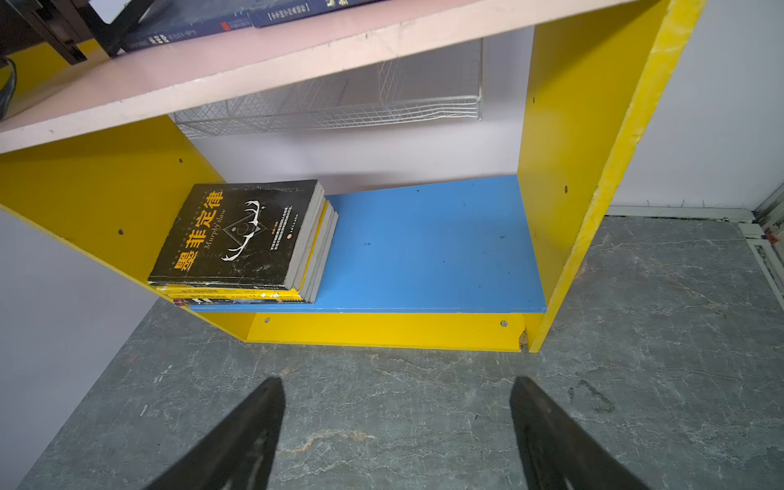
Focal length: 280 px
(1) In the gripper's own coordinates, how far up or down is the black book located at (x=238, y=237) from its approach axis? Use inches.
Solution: In the tool frame, the vertical correction needed to align with the black book located at (x=238, y=237) is 3.0 in down.
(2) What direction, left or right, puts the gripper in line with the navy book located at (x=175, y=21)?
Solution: Left, judging by the image.
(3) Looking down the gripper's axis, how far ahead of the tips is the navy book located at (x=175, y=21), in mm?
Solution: It's 172 mm.
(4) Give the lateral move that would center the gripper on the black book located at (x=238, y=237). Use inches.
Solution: Close to 8.1 in to the left.
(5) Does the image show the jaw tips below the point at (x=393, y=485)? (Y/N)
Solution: N.
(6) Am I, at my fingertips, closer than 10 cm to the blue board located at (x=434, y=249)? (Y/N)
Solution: N
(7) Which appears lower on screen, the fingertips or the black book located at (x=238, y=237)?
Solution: In the picture, the fingertips appear lower than the black book located at (x=238, y=237).
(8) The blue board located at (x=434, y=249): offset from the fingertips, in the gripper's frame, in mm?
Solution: Measured from the fingertips in the gripper frame, the blue board located at (x=434, y=249) lies 55 mm to the right, 93 mm down and 260 mm forward.
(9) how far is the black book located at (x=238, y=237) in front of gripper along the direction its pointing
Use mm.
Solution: The black book located at (x=238, y=237) is 263 mm ahead.
